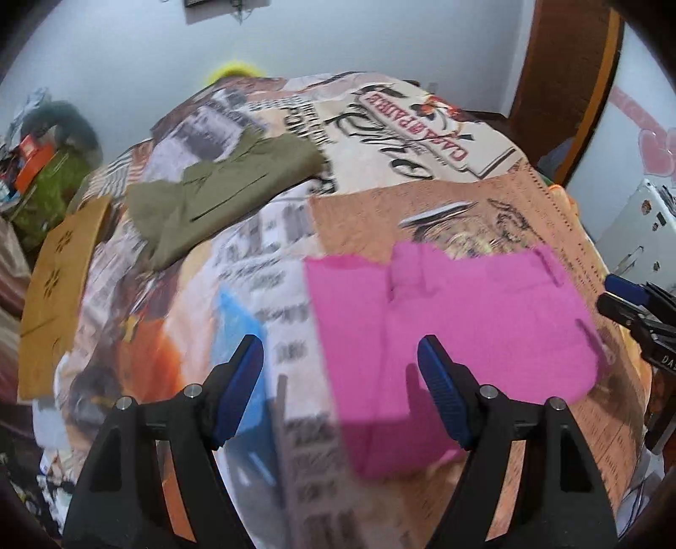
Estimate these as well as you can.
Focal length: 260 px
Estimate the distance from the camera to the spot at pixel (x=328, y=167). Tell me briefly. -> Estimated at 34.1 cm.
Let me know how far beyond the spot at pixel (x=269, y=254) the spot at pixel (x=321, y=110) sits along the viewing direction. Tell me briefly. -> About 20.6 cm further away.
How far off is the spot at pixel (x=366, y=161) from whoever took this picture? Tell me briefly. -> I'd say 35.0 cm.
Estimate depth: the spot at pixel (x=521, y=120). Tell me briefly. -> About 150.4 cm.
